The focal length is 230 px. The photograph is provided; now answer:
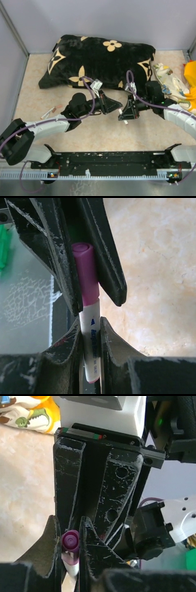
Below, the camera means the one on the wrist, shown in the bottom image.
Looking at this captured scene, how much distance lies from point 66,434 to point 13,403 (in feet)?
1.045

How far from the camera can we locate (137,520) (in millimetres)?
439

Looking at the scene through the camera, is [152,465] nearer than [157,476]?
Yes

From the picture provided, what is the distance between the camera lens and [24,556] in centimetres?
8.6

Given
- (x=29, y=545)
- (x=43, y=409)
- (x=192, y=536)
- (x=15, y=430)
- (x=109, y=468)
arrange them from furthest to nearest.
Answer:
(x=192, y=536), (x=43, y=409), (x=15, y=430), (x=109, y=468), (x=29, y=545)

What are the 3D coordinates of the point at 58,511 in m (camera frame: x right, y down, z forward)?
(-0.030, 0.013, 0.173)

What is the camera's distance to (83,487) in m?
0.178

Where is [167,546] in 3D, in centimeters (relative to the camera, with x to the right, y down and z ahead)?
(12.2, 9.5, 43.2)

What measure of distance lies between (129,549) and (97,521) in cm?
30.5

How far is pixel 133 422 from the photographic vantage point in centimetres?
15.5

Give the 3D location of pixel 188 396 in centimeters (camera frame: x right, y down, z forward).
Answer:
(7.9, -8.6, 21.4)

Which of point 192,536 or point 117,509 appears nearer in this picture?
point 117,509

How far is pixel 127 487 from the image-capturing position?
0.156 metres

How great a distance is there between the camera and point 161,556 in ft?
2.273

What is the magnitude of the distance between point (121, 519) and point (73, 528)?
3.8 centimetres

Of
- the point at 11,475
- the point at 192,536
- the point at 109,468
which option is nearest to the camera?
the point at 109,468

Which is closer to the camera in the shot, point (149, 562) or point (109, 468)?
point (109, 468)

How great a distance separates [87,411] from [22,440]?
0.368 meters

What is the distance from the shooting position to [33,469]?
0.467 metres

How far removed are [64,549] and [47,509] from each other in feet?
1.072

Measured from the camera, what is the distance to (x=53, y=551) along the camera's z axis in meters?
0.097

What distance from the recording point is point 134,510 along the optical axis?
0.213m

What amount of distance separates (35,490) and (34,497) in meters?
0.016
